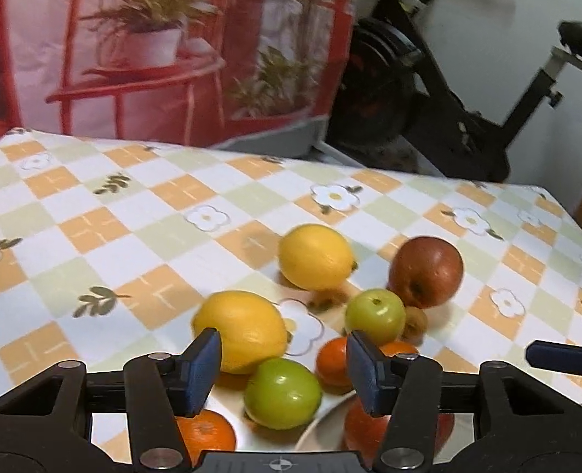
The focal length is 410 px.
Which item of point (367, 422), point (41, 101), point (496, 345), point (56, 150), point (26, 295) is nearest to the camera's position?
point (367, 422)

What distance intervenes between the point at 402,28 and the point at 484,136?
1.492 ft

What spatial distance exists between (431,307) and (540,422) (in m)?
0.313

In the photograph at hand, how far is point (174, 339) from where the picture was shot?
0.964 ft

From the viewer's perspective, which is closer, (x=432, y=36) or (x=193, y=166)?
(x=193, y=166)

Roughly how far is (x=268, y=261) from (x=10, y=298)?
0.237 meters

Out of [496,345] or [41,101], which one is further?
[41,101]

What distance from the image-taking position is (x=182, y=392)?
0.095 meters

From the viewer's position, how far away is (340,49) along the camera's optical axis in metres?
1.263

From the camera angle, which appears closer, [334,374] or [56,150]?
[334,374]

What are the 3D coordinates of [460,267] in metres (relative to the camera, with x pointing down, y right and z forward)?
(0.026, 0.145, 0.331)

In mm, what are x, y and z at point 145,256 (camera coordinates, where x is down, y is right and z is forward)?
(18, -131, 355)

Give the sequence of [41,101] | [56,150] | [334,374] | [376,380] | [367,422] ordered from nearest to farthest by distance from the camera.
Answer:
[376,380], [367,422], [334,374], [56,150], [41,101]

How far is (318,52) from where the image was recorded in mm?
1205

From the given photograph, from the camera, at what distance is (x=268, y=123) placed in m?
1.234

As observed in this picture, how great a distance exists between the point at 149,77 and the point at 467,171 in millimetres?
1006

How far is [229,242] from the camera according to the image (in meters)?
0.391

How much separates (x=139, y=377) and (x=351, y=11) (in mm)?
1371

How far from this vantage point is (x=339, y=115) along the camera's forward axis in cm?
151.1

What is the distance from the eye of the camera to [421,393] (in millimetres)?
83

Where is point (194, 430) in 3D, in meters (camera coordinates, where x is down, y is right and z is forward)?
(0.111, -0.055, 0.212)

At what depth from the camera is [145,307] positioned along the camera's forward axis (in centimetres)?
31.2

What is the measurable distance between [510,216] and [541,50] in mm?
1034
